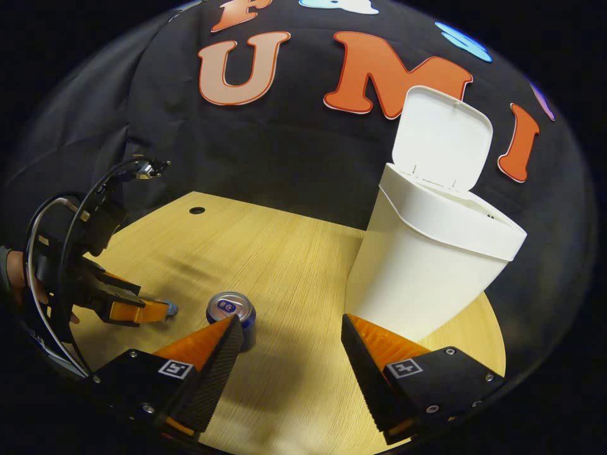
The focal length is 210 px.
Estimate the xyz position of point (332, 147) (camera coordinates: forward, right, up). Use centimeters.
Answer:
(48.3, 7.7, 23.5)

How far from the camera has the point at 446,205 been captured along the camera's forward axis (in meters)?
0.149

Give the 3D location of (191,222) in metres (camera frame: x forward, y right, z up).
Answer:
(0.515, -0.318, 0.017)

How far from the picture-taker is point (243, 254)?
439mm

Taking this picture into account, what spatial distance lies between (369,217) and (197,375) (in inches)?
23.88

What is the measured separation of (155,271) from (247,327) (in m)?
0.286

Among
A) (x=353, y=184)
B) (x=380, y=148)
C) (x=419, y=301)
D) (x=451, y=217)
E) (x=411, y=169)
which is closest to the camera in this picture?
(x=451, y=217)

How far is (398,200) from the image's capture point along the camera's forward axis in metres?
0.204

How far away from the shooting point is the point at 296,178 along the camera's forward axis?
56.9 cm

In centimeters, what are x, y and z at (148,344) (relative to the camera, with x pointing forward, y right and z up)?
(18.9, -23.8, -20.7)

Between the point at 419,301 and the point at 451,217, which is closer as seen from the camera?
the point at 451,217

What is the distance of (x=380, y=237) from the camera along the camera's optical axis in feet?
0.820

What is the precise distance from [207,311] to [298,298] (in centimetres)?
19.7

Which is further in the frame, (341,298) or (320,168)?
(320,168)

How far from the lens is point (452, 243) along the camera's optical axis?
6.19 inches

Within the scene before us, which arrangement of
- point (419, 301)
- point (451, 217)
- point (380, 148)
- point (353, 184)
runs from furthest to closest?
point (353, 184) > point (380, 148) > point (419, 301) > point (451, 217)

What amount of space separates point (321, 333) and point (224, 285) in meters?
0.204

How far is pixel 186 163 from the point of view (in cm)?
62.0

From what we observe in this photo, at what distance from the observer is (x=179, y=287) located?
31.5cm

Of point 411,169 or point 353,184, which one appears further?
point 353,184

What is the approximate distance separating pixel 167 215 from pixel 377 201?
0.585m

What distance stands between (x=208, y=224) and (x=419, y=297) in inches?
20.80

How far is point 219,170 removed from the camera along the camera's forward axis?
61.3cm
